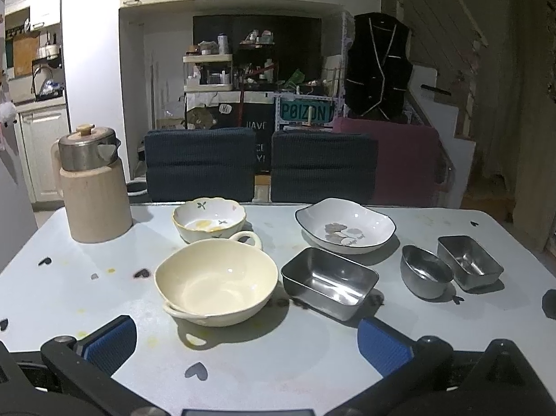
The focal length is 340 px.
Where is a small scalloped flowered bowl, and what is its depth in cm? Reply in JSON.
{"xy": [209, 219], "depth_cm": 75.9}
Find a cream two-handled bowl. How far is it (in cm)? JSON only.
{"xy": [216, 283], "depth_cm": 57.6}
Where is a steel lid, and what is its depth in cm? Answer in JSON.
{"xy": [85, 151], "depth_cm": 59.0}
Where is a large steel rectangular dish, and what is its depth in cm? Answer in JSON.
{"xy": [328, 283], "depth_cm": 57.2}
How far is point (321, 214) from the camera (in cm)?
76.9
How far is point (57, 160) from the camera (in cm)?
66.4
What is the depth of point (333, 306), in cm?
48.2
